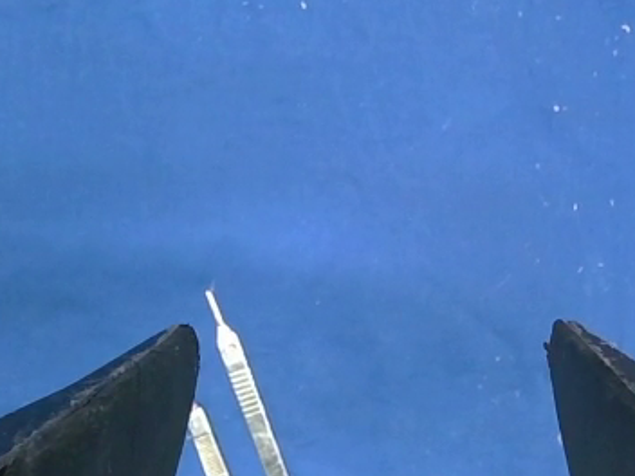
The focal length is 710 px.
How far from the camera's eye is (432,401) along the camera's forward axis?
0.329m

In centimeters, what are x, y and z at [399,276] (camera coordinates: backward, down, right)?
(-32.0, 1.8, 3.8)

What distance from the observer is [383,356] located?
1.064 feet

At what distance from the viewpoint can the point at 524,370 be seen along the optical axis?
329 millimetres

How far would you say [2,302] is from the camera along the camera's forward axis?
31.1 cm

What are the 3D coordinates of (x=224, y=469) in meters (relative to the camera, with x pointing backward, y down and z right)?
(-0.328, 0.104, -0.041)

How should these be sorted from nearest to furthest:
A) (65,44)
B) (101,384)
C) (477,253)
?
(101,384)
(65,44)
(477,253)

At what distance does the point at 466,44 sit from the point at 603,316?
0.146 meters

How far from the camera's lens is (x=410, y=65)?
12.15 inches

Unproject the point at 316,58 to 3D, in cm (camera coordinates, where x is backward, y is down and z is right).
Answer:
(-30.6, -7.8, 0.0)

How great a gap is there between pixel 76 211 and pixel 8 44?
0.237 ft

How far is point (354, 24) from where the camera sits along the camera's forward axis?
305 mm

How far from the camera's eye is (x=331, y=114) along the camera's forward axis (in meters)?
0.309

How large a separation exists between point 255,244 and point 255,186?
0.025 metres

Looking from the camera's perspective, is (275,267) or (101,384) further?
(275,267)

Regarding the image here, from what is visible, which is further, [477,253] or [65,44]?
[477,253]

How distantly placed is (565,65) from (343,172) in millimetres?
115

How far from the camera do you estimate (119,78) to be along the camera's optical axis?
0.303 meters

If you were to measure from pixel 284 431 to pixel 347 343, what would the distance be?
0.049m

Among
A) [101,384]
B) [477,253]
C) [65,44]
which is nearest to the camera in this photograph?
[101,384]

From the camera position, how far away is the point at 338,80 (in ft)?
1.010

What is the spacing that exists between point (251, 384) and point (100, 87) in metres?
0.143
